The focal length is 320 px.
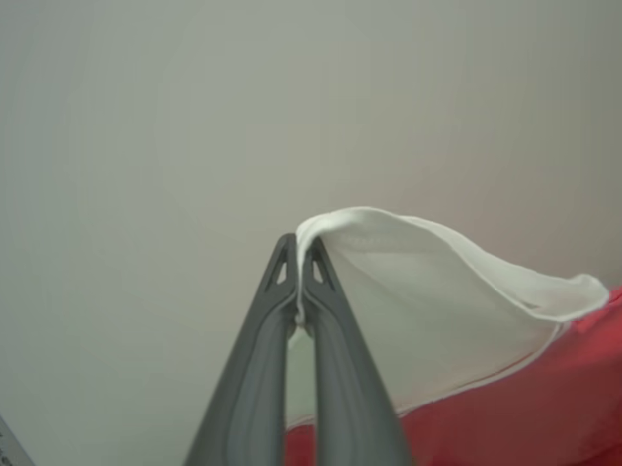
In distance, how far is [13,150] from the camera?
11.72 inches

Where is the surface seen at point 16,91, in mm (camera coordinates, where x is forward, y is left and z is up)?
(290, 304, 146)

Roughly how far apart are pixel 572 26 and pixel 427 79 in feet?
0.579

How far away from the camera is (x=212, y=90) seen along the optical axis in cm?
31.4

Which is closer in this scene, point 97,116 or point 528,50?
point 97,116

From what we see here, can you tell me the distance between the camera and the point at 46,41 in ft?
0.938

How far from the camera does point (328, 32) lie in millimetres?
326

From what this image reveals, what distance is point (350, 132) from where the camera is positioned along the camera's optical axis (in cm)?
34.4

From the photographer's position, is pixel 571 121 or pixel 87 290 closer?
pixel 87 290

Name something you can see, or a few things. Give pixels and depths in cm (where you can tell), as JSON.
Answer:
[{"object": "pale wall", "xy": [133, 129], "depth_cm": 31.0}, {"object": "garment", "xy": [444, 304]}]

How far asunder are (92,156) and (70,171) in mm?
30

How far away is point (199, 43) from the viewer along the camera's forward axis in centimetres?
30.7

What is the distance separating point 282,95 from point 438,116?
6.78 inches

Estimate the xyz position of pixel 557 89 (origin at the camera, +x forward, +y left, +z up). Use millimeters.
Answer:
(361, -277, 162)

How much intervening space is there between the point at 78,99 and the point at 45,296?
0.714 ft

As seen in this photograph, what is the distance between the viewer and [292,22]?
320 millimetres

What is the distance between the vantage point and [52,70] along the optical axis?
0.956 feet

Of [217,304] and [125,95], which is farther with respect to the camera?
[217,304]
